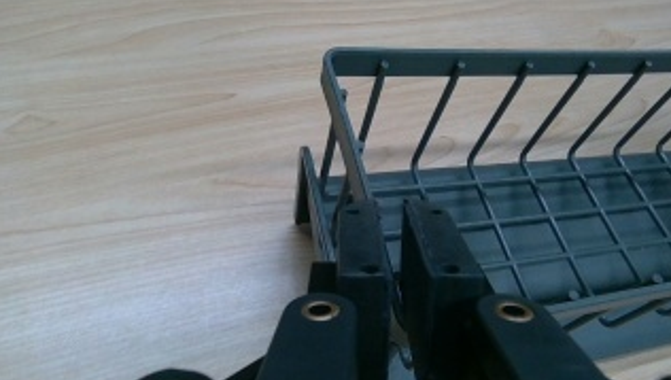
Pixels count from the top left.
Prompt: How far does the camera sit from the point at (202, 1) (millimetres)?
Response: 311

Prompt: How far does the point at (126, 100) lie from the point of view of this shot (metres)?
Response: 0.252

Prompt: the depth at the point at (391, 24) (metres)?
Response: 0.331

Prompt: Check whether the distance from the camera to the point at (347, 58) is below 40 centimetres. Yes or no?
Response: Yes.

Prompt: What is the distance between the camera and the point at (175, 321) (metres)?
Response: 0.191

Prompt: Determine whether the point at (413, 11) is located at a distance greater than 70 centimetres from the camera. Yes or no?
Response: No.

